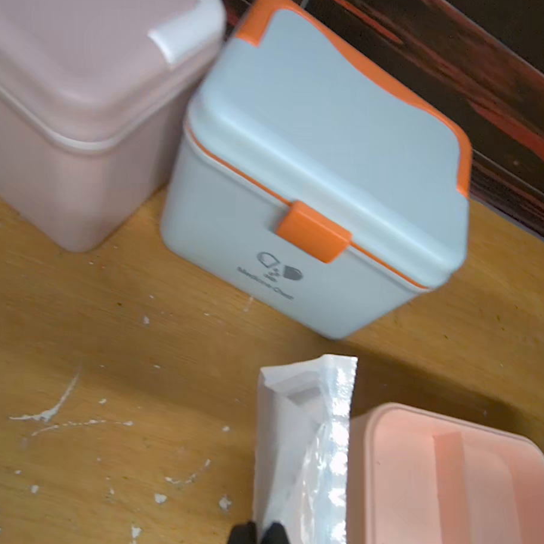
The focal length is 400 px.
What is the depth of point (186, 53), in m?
0.253
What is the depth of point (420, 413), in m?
0.253
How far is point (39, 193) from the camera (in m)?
0.277
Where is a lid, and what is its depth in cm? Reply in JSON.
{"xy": [301, 113], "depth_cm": 25.9}
